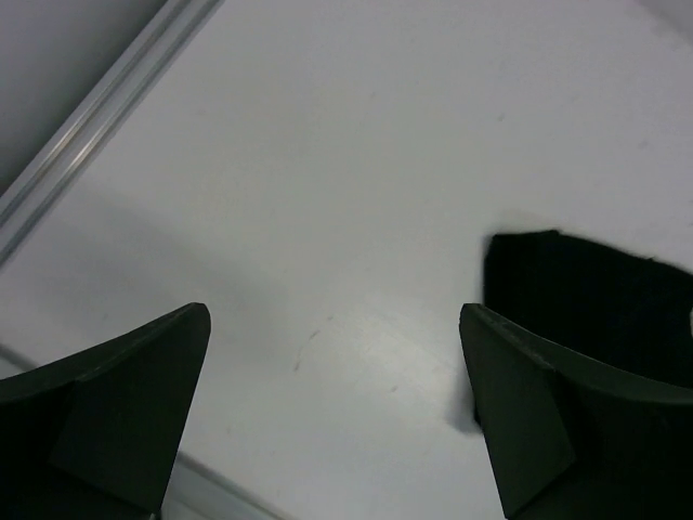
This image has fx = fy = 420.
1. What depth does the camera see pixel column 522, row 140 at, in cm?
46.1 cm
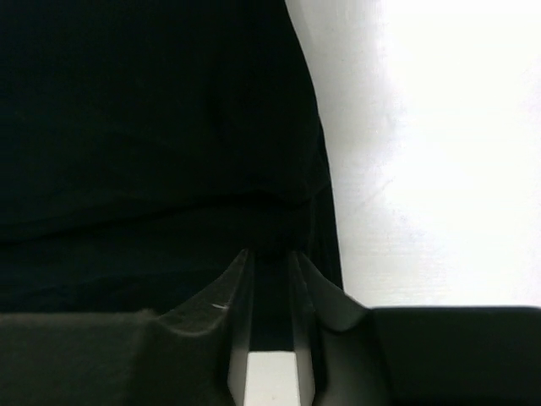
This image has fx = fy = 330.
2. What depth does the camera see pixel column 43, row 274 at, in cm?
19.0 cm
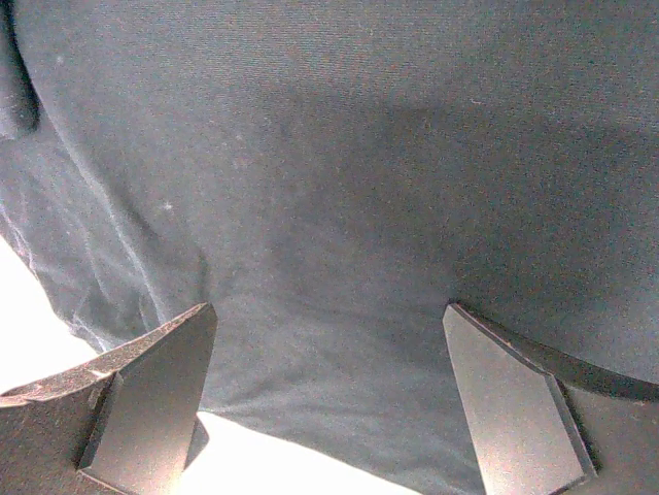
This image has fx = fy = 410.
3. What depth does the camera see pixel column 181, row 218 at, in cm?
20.7 cm
